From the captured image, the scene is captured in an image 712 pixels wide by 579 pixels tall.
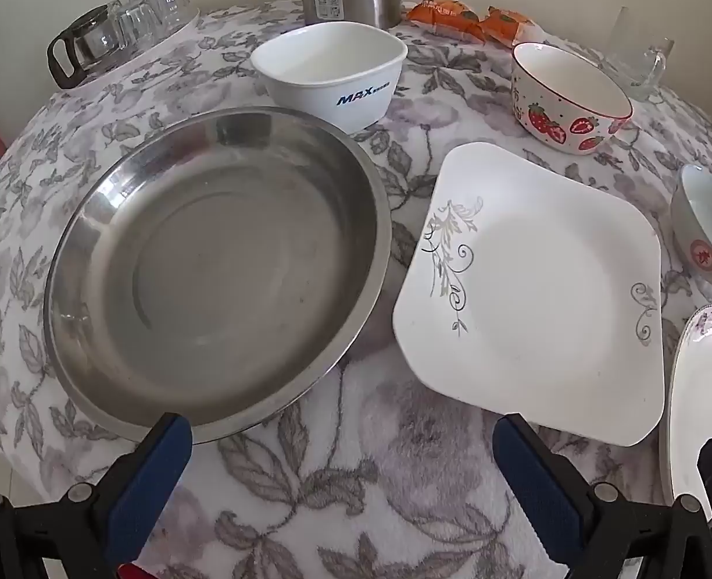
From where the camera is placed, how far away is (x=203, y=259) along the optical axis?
220 millimetres

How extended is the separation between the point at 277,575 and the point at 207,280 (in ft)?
0.586

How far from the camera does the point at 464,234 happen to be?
0.211m

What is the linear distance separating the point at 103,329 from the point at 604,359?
1.067ft

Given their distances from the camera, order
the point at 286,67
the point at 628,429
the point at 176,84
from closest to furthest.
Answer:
the point at 628,429
the point at 286,67
the point at 176,84

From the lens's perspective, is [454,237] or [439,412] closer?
[439,412]

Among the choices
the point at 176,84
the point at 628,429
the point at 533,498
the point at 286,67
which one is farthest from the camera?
the point at 176,84

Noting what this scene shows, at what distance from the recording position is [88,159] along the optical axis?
284 millimetres

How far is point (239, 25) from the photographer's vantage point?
0.400 m

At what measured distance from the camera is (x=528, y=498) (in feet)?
0.257

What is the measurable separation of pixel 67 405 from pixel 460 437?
253mm

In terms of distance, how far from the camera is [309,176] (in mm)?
240

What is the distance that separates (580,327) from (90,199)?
1.155 feet

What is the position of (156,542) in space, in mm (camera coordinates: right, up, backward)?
(-112, -141, -140)

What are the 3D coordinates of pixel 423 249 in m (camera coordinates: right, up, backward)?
(0.036, 0.021, -0.189)

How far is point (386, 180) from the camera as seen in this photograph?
241 mm

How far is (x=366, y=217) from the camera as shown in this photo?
200 millimetres

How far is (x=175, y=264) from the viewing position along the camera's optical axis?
21.9 cm

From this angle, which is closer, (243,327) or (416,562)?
(416,562)

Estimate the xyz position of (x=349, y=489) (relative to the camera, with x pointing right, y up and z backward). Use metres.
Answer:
(-0.002, -0.099, -0.157)

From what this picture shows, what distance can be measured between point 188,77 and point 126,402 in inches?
14.45

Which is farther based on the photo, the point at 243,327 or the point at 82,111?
the point at 82,111

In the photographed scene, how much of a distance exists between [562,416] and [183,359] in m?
0.210
